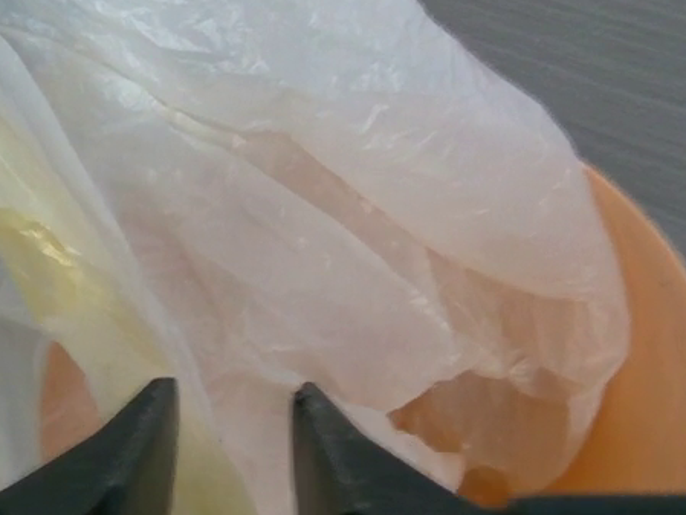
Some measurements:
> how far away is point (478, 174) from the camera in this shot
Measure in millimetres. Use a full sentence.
Measured from the camera, point (478, 174) is 209 mm away.
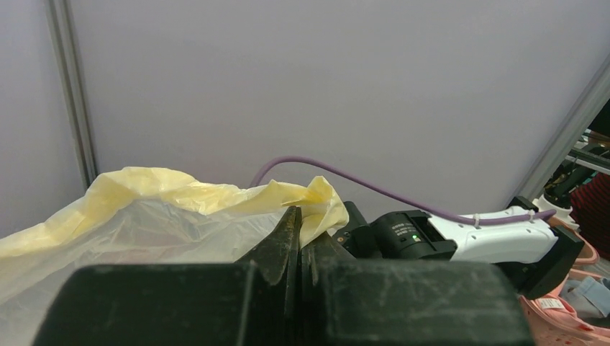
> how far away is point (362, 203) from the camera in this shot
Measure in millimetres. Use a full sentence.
Measured from the camera, point (362, 203) is 767 mm away.
